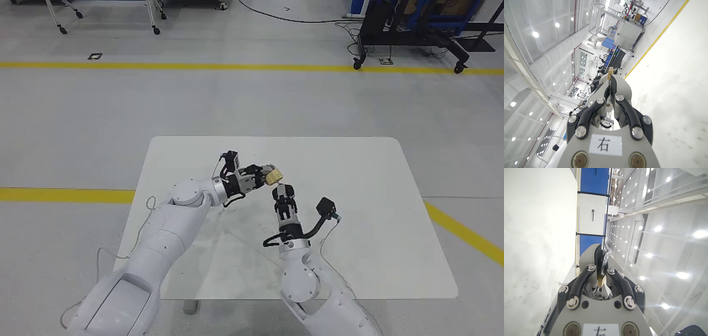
Q1. How far into the scene is the brass lock located at (601, 280), counting from the camera?
A1. The camera is 0.12 m from the brass lock located at (601, 280).

Q2. What's the distance between the shackle located at (606, 257) and the brass lock located at (601, 280)?
A2. Around 0.04 m.

Q3. The surface at (593, 195) is it farther from camera than the shackle located at (606, 257)? Return a boolean.
A3. True

Q4. Can you tell how far the surface at (548, 231) is from the camera?
A4. Somewhere near 0.25 m.

Q5. From the camera's point of view, is the surface at (686, 250) more than 1.6 m away? Return a boolean.
A5. True

